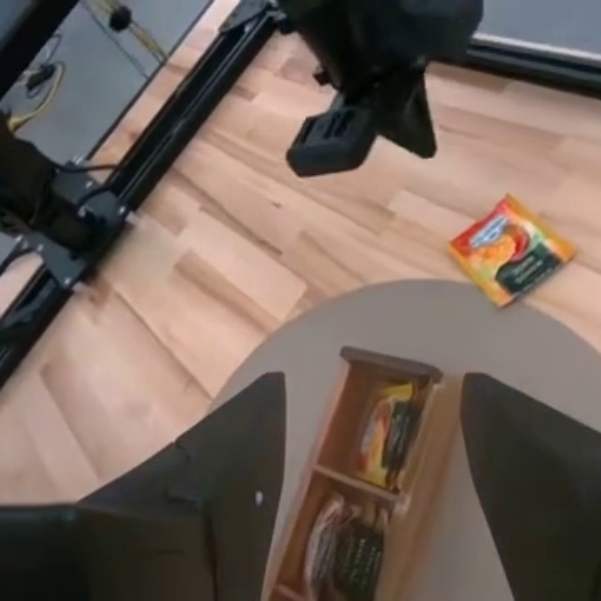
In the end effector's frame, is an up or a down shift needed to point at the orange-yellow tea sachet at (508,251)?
The gripper should go down.
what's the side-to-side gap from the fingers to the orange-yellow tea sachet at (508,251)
12 cm right.
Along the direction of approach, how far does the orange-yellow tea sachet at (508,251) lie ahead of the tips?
Close to 30 cm.
